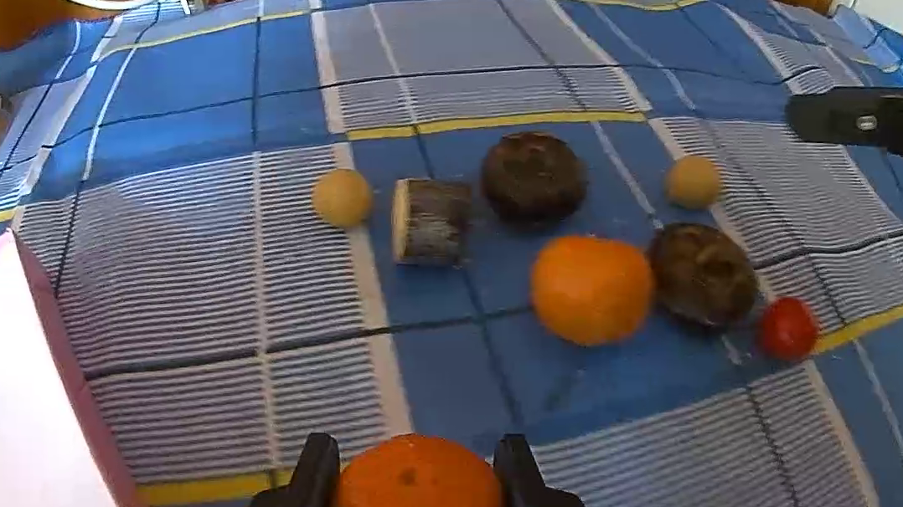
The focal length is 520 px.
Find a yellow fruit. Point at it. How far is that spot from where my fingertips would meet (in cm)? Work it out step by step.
Where the fingertips would meet: at (412, 446), depth ≈ 13.1 cm
Yellow fruit: at (341, 195), depth ≈ 19.3 cm
Forward = object depth - fingertip depth = 19.3 - 13.1 = 6.2 cm
Right of the fingertips ≈ -2.8 cm
Down from the fingertips ≈ -8.0 cm
Total distance = sqrt(forward^2 + right^2 + down^2) = sqrt(6.2^2 + (-2.8)^2 + (-8.0)^2) = 10.5 cm
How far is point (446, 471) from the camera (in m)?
0.095
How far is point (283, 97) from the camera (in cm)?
25.1
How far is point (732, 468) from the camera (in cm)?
14.9
